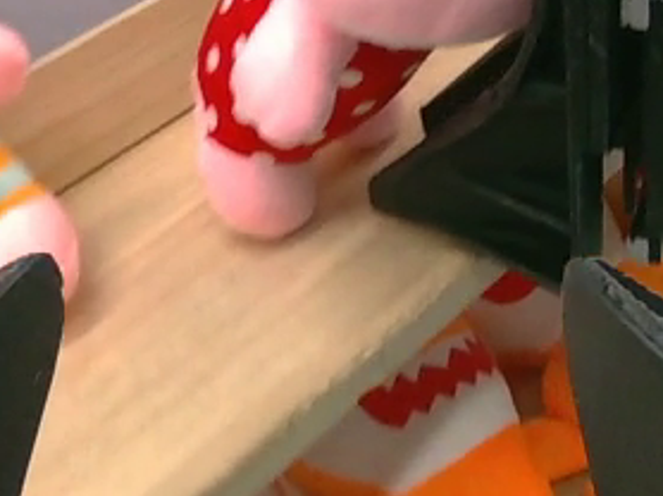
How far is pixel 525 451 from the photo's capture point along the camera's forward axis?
441 mm

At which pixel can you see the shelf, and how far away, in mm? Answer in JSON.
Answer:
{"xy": [187, 349], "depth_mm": 304}

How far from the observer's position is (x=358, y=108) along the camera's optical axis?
28.4cm

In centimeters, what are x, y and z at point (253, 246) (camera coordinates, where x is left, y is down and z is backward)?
(2.7, -0.1, -33.7)

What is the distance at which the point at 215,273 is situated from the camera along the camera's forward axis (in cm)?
33.2

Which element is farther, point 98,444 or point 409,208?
point 409,208

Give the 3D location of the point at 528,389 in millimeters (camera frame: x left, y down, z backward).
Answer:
(-104, 74, -501)

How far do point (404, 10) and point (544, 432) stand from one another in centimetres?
30.1

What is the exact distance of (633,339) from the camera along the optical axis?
0.114 metres

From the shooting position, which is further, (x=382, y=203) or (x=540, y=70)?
(x=382, y=203)

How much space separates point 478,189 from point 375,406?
0.184 m

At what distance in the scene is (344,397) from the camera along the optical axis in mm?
281

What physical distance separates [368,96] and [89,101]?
0.549 ft

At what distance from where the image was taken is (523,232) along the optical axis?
282 mm

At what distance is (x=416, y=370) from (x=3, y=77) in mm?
232

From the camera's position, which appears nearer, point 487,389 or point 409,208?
point 409,208

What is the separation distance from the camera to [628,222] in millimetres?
267

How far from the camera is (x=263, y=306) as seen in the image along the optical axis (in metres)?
0.311
